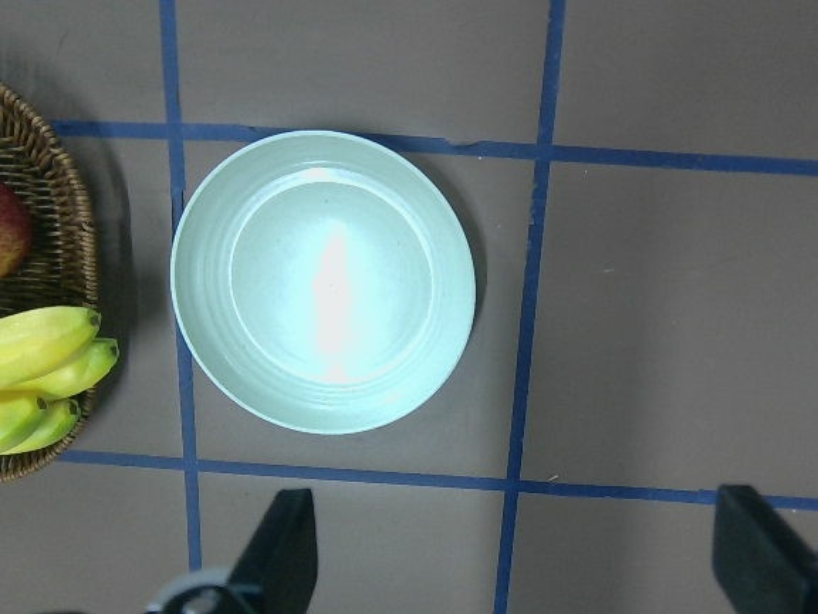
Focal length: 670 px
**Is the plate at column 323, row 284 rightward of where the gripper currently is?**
no

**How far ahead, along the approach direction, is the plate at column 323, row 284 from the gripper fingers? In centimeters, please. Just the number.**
29.8

